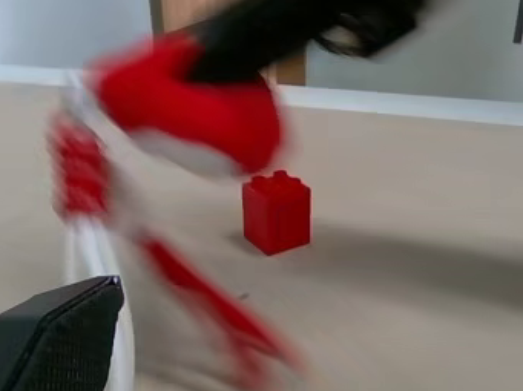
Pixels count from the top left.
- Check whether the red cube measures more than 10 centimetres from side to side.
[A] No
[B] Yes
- A
